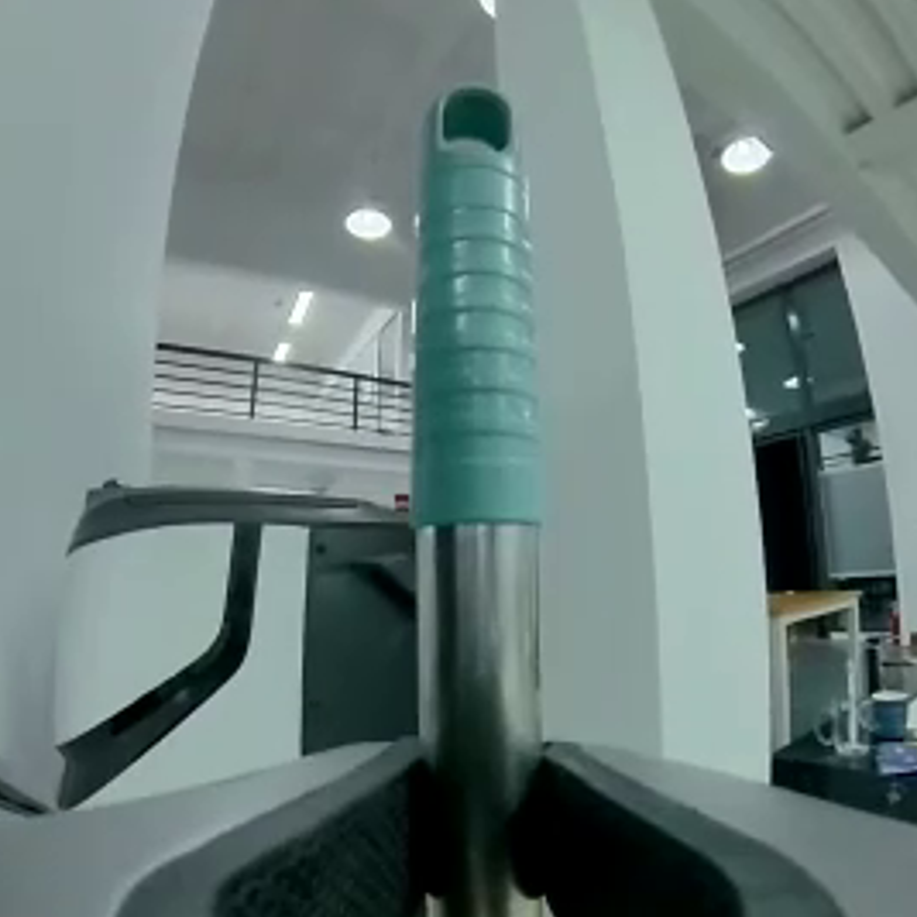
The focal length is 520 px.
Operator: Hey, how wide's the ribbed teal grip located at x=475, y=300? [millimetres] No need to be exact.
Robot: 23 millimetres
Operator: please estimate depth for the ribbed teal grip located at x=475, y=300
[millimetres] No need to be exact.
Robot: 97 millimetres
